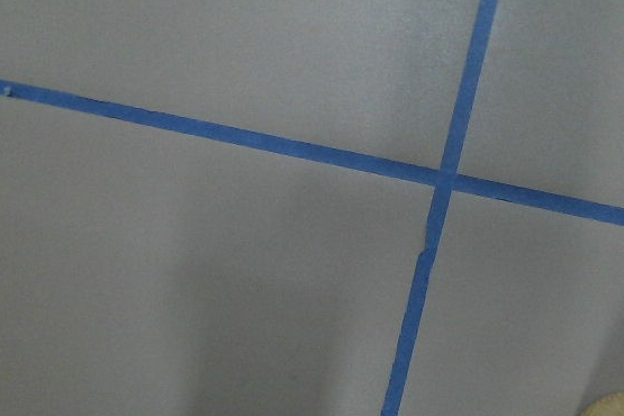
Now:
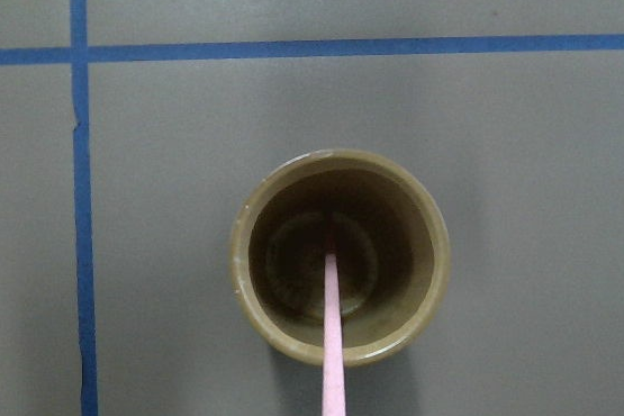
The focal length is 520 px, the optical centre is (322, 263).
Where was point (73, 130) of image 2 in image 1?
[419, 255]
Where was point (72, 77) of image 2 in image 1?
[432, 200]
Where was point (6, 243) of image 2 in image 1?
[326, 346]
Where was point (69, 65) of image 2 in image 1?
[433, 188]
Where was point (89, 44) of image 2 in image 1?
[458, 171]
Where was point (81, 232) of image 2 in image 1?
[400, 356]
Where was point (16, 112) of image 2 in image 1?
[368, 223]
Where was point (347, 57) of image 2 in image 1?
out of view
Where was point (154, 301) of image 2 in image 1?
out of view
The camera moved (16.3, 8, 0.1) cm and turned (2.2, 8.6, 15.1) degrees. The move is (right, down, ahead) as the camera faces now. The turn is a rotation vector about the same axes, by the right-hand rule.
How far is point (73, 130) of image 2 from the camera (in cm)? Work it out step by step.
In image 1: (419, 255)
Lens distortion: small
Without the rotation = (419, 255) rotated by (-2.2, -8.6, -15.1) degrees = (338, 260)
Shift in x = 338 - 73 = 265 px
Pixels from centre = 338 - 322 = 16 px
Depth = (focal length × move right - pixels from centre × move ahead) / shift = (520 × 16.3 - 16 × 0.1) / 265 = (8476 - 1.6) / 265 = 8474.4 / 265 = 32.0 cm
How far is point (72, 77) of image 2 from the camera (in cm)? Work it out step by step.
In image 1: (432, 200)
Lens distortion: small
Without the rotation = (432, 200) rotated by (-2.2, -8.6, -15.1) degrees = (336, 205)
Shift in x = 336 - 72 = 264 px
Pixels from centre = 336 - 322 = 14 px
Depth = (focal length × move right - pixels from centre × move ahead) / shift = (520 × 16.3 - 14 × 0.1) / 264 = (8476 - 1.4) / 264 = 8474.6 / 264 = 32.1 cm
